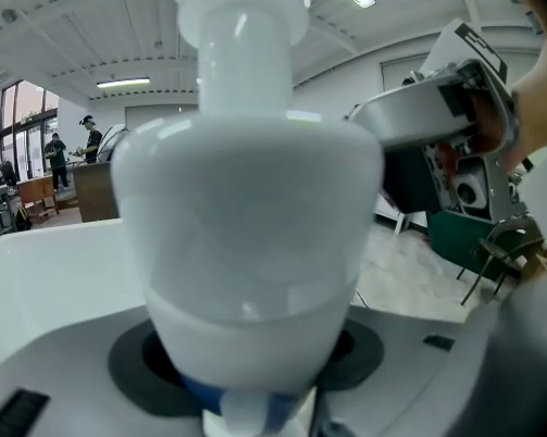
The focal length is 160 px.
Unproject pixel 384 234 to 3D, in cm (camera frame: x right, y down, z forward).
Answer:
(134.3, 18.9, 185.0)

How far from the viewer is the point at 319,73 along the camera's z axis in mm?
2795

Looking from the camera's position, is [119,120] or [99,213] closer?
[99,213]

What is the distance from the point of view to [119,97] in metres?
2.795

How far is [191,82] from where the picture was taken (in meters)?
3.228

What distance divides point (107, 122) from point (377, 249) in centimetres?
660.0

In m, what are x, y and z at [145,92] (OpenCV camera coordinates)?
(-3.567, -3.730, 3.146)

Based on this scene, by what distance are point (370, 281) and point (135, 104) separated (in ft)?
20.782

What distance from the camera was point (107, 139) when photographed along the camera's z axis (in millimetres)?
739

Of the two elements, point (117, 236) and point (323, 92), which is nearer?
point (117, 236)

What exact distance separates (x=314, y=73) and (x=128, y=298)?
442.2 centimetres

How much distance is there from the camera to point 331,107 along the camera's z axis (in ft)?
9.938

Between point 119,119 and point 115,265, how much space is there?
5691mm

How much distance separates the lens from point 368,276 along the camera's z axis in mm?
1114

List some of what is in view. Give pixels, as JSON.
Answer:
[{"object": "white bottle", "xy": [246, 232]}]

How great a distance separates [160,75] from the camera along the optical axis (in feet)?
8.325

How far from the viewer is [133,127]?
339.5 centimetres

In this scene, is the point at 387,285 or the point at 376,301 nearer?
the point at 376,301
